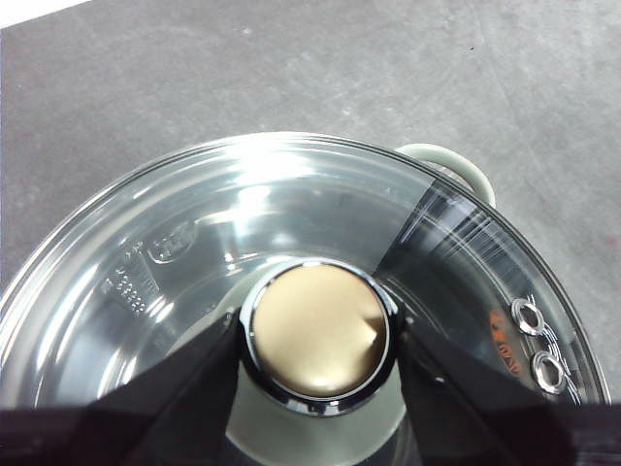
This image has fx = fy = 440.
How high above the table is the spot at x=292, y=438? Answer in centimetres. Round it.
18
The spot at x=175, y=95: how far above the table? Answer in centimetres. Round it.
0
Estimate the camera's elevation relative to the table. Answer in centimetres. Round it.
32
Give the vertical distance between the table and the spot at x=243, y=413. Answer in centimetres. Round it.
18
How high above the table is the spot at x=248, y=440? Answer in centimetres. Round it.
17
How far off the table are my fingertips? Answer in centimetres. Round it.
19
